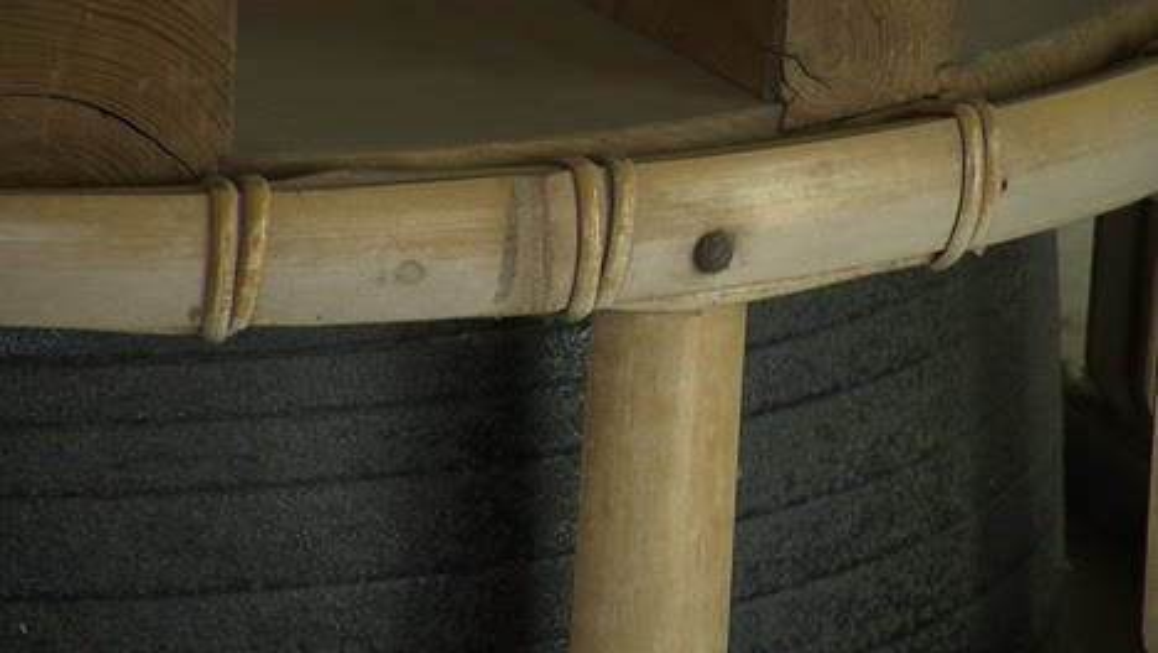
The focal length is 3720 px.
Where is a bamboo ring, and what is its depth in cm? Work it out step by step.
Position in the image: (973, 179)
Edge pixels: (963, 256), (978, 102)
Span in pixels = √((978 - 963)² + (256 - 102)²) = 155 px
Actual span ≈ 4.8 cm
Distance from the camera = focal length · actual span / span in pixels = 3720 · 4.8 / 155 = 115.2 cm
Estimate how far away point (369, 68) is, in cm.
120.5
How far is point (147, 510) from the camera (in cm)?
121.5
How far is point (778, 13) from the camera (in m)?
1.137
